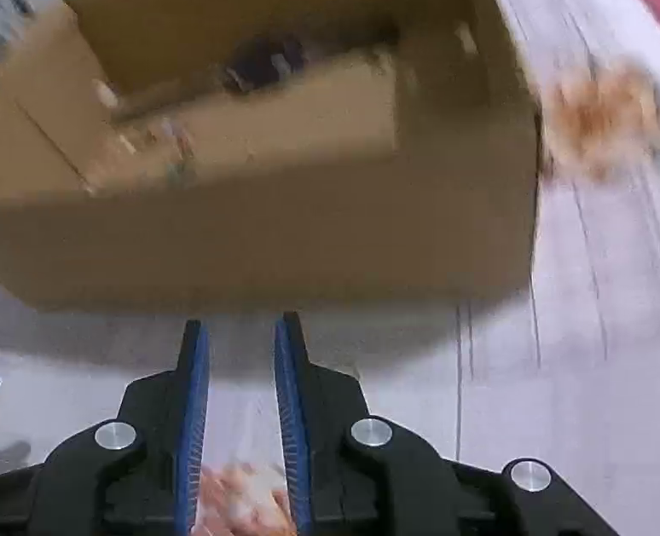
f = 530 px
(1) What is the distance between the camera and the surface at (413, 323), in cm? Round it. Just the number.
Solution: 23
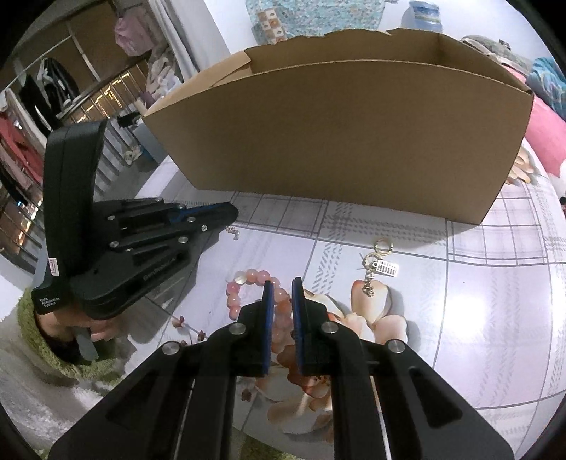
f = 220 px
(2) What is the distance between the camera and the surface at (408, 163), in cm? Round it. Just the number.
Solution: 10
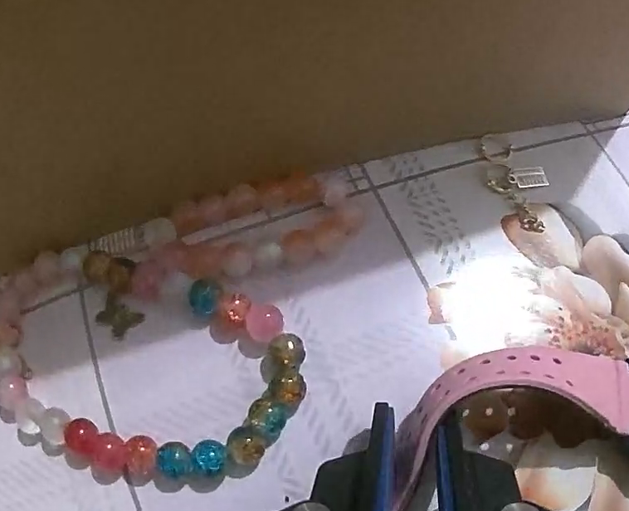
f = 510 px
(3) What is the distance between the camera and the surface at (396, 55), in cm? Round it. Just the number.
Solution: 13
